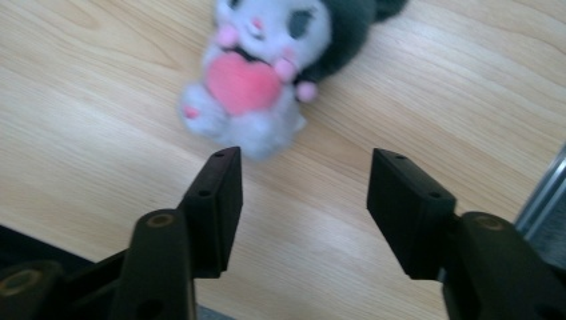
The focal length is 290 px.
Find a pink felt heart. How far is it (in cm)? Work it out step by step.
Pixel: (242, 83)
Edge pixels: (225, 55), (260, 108)
Apparent size = √((260 − 225)² + (108 − 55)²) = 64 px
True size ≈ 2.6 cm
Depth = focal length × true size ÷ apparent size = 290 × 2.6 ÷ 64 = 11.8 cm
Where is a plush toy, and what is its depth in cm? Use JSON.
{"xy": [286, 42], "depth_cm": 11.8}
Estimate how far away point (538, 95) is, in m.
0.169
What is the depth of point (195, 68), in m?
0.163
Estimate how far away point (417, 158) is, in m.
0.175
